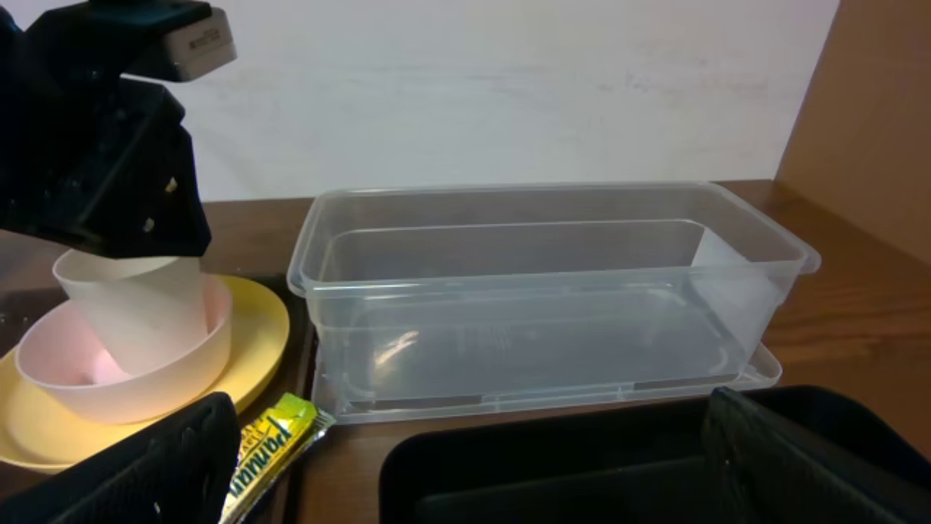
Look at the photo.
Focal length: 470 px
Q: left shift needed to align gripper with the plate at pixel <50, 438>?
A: yep
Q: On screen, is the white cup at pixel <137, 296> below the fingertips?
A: nope
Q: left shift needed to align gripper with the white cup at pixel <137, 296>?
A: yep
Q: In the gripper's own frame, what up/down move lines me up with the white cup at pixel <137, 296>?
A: down by 6.2 cm
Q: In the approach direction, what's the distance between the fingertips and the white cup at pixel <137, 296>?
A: 16.7 cm
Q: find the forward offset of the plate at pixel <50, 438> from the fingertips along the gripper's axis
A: 13.2 cm
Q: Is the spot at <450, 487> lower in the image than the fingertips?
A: yep
